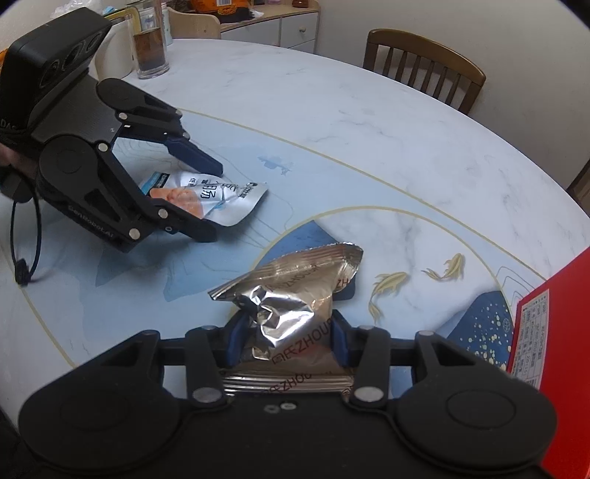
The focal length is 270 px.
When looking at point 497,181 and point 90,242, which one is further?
point 497,181

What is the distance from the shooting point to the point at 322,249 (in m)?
0.154

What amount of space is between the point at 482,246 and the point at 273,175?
0.720 ft

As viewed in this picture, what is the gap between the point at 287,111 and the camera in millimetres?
315

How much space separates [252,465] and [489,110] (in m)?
1.215

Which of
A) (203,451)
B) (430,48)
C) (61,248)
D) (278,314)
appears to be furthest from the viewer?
(430,48)

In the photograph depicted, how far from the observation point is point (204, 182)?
221 millimetres

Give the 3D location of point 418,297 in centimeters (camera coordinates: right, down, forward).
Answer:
(9.9, 3.6, 19.4)

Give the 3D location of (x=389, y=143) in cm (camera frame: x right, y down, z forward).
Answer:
(12.0, -13.0, 29.5)

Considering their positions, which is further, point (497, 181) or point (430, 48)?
point (430, 48)

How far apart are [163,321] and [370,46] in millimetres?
1014

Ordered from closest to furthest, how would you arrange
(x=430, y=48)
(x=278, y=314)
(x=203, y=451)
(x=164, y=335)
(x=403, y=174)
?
1. (x=203, y=451)
2. (x=278, y=314)
3. (x=164, y=335)
4. (x=403, y=174)
5. (x=430, y=48)

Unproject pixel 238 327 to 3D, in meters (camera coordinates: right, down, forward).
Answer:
(-0.022, 0.032, 0.112)

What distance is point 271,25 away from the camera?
0.628 meters

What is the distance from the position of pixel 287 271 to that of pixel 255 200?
8.9 centimetres

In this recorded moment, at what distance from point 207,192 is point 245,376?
0.149 metres

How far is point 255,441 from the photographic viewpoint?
4.2 cm

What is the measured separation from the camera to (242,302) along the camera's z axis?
12.7 centimetres

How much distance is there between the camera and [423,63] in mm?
752

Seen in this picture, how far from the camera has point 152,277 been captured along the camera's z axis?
0.188m

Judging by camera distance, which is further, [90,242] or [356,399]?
[90,242]

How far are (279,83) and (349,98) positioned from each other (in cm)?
10.7

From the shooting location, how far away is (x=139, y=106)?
6.82 inches
